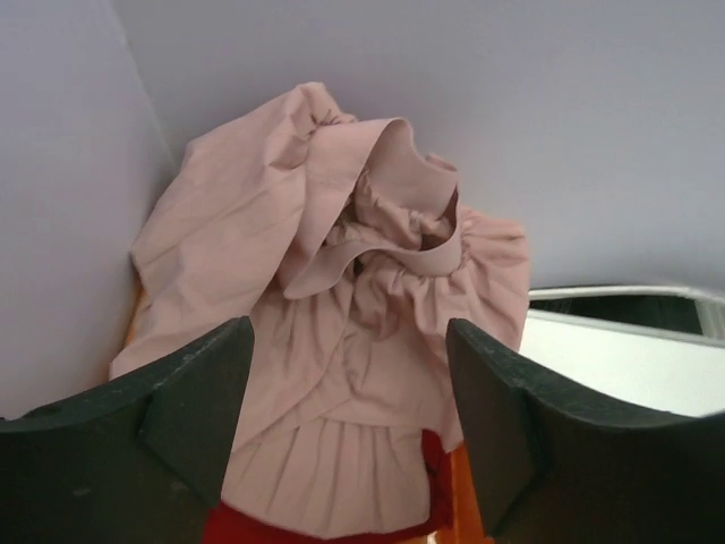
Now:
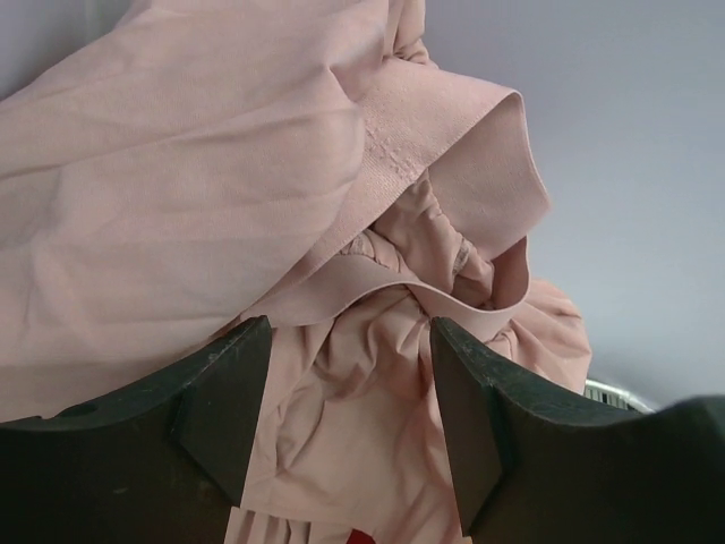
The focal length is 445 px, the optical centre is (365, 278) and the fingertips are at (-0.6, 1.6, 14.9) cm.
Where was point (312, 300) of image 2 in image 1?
[322, 276]
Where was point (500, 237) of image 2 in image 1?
[431, 203]
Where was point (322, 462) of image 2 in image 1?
[381, 384]
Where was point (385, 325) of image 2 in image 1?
[379, 279]
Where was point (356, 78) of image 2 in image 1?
[294, 154]
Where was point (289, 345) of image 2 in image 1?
[329, 306]
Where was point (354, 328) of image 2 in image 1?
[365, 286]
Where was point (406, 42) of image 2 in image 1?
[321, 118]
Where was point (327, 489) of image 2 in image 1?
[391, 402]
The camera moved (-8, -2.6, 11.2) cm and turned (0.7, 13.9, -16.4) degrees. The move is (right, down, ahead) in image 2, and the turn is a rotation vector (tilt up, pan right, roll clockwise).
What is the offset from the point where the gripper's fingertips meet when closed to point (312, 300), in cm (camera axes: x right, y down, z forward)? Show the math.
In image 1: (322, 276)
Lens distortion: small
Corrected for the turn = (322, 276) rotated by (-0.7, -13.9, 16.4) degrees = (211, 253)
Shift in x = 211 - 312 = -101 px
Pixels from centre = 211 - 365 = -154 px
Depth = (focal length · move right - pixels from centre · move ahead) / shift = (445 · (-8) - (-154) · 11.2) / (-101) = (-3560 - (-1724.8)) / (-101) = -1835.2 / (-101) = 18.2 cm
Right of the camera = (x - centre x) · depth / focal length = (312 - 365) · 18.2 / 445 = -2.2 cm
Down from the camera = (y - centre y) · depth / focal length = (300 - 278) · 18.2 / 445 = 0.9 cm
Offset = (right, down, depth) - fingertips = (-2.2, 0.9, 18.2) - (-0.6, 1.6, 14.9) = (-1.6, -0.7, 3.3) cm
Would the fingertips close on that exact spot? no
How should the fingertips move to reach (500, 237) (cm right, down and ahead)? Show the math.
In image 1: (431, 203)
Lens distortion: small
Corrected for the turn = (431, 203) rotated by (-0.7, -13.9, 16.4) degrees = (341, 215)
Shift in x = 341 - 500 = -159 px
Pixels from centre = 341 - 365 = -24 px
Depth = (focal length · move right - pixels from centre · move ahead) / shift = (445 · (-8) - (-24) · 11.2) / (-159) = (-3560 - (-268.8)) / (-159) = -3291.2 / (-159) = 20.7 cm
Right of the camera = (x - centre x) · depth / focal length = (500 - 365) · 20.7 / 445 = 6.3 cm
Down from the camera = (y - centre y) · depth / focal length = (237 - 278) · 20.7 / 445 = -1.9 cm
Offset = (right, down, depth) - fingertips = (6.3, -1.9, 20.7) - (-0.6, 1.6, 14.9) = (6.9, -3.5, 5.8) cm
Would the fingertips close on that exact spot? no
